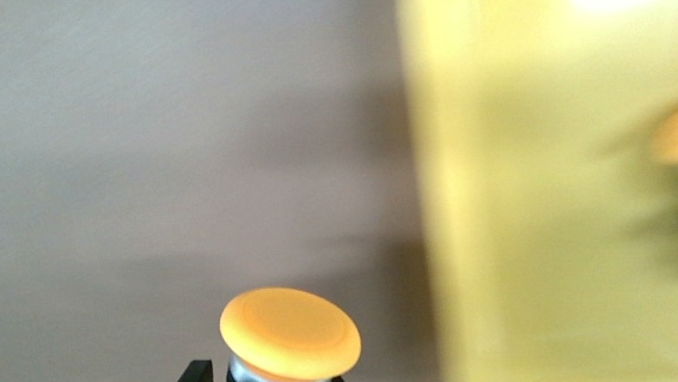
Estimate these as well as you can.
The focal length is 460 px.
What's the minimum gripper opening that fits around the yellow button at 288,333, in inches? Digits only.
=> 1.5
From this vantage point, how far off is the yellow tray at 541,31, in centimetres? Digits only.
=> 18.2
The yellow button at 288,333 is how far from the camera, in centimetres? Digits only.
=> 12.1
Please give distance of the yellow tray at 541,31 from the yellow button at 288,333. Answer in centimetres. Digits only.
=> 15.6
